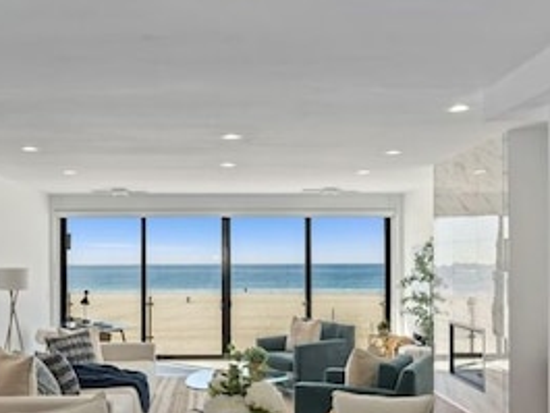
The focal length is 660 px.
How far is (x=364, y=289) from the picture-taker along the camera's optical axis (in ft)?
35.7

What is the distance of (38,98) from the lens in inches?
170

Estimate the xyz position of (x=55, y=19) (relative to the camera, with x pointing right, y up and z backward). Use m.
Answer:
(-0.99, 0.83, -2.95)

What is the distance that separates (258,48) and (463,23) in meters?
0.97

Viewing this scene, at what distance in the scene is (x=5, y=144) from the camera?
589 cm

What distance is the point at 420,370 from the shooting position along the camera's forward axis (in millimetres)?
4540

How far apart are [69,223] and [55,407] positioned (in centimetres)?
673

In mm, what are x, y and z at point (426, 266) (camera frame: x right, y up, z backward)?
(1877, -779, -8516)

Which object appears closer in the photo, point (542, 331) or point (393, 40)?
point (393, 40)

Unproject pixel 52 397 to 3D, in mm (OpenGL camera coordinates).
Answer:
(-1452, -1245, -4133)

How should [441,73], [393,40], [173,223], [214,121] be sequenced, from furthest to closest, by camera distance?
[173,223], [214,121], [441,73], [393,40]

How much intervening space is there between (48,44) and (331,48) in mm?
1411

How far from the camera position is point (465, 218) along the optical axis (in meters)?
6.71

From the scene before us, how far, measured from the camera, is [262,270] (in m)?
10.6

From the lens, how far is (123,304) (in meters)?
10.4

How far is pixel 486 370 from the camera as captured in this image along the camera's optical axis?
6.10 m

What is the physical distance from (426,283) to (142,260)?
173 inches

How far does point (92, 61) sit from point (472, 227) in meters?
4.26

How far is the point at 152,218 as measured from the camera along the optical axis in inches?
409

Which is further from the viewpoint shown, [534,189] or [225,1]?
[534,189]

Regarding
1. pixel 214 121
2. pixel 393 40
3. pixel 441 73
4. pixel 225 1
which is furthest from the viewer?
pixel 214 121

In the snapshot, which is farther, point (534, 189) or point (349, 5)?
point (534, 189)

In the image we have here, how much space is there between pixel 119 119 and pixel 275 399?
300cm
